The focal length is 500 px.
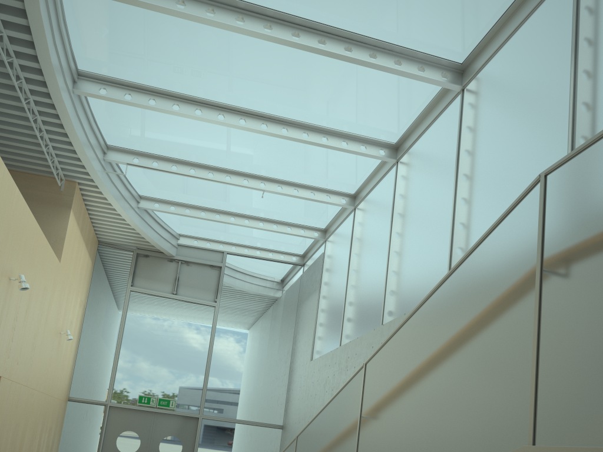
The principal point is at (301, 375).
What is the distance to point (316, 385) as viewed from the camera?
9642mm

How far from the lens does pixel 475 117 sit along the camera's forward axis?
5.51 metres

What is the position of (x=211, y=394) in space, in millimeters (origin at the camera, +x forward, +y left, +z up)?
(11424, 2064, -419)

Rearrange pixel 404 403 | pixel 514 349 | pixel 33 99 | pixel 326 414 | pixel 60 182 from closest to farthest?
pixel 514 349, pixel 404 403, pixel 326 414, pixel 33 99, pixel 60 182

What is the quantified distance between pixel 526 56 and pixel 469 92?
100cm

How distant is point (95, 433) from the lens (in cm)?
1066

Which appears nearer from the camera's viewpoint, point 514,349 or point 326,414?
point 514,349

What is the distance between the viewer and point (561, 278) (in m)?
1.68

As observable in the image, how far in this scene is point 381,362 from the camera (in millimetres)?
2997

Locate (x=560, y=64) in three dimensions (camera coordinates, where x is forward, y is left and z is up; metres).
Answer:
(4.27, -2.21, 2.66)

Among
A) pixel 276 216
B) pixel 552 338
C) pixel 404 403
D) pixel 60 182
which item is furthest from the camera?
pixel 276 216

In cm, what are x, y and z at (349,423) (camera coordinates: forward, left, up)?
(335, -32, -32)

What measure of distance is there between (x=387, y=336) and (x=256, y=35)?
12.4ft

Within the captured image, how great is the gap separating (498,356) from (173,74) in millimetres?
6164

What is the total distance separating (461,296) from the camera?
2.26m

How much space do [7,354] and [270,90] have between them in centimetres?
472

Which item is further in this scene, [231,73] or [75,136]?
[75,136]

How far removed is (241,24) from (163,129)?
2.67 m

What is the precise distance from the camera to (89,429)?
10.6m

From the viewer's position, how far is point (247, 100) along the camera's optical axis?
21.9 ft

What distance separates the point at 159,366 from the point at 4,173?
6296mm

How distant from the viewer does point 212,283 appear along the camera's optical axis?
11.8 meters

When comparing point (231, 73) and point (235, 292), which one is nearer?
point (231, 73)
